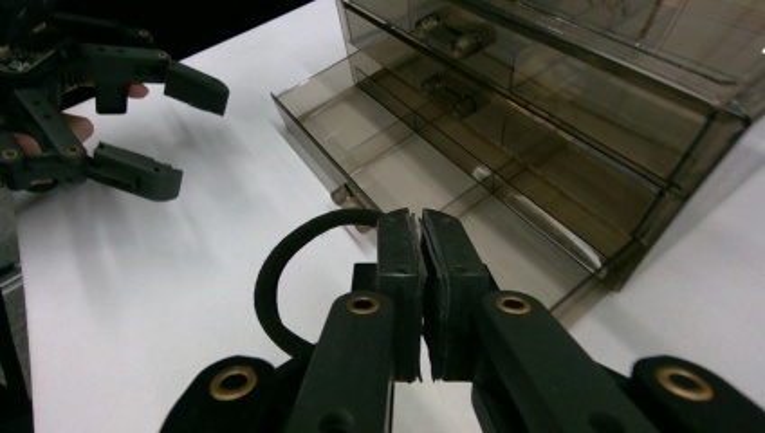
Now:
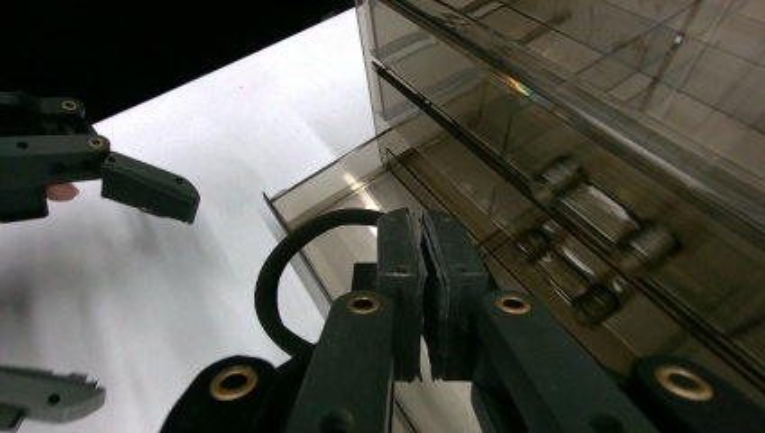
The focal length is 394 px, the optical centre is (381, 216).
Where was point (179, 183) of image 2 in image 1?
[215, 82]
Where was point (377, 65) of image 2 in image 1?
[344, 2]
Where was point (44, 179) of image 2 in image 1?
[129, 78]
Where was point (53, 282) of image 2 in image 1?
hidden
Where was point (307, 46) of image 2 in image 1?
[302, 19]
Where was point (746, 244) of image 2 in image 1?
[496, 25]
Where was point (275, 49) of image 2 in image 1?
[278, 23]
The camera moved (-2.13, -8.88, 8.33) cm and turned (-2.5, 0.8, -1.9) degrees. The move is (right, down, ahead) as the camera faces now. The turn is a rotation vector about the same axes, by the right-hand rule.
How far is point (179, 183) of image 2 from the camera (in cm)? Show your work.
Same point in image 1: (215, 82)
Lens distortion: small
Corrected for the turn = (215, 82) rotated by (2.5, -0.8, 1.9) degrees = (211, 56)
Shift in y = 56 - 183 = -127 px
Pixels from centre = 56 - 216 = -160 px
Depth = (focal length * move down - pixels from centre * move ahead) / shift = (394 * (-8.88) - (-160) * 8.33) / (-127) = (-3498.72 - (-1332.8)) / (-127) = -2165.92 / (-127) = 17.1 cm
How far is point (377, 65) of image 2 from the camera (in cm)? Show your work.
Same point in image 1: (344, 2)
Lens distortion: small
Corrected for the turn = (344, 2) rotated by (2.5, -0.8, 1.9) degrees = (345, -22)
Shift in y = -22 - 65 = -87 px
Pixels from centre = -22 - 216 = -238 px
Depth = (focal length * move down - pixels from centre * move ahead) / shift = (394 * (-8.88) - (-238) * 8.33) / (-87) = (-3498.72 - (-1982.54)) / (-87) = -1516.18 / (-87) = 17.4 cm
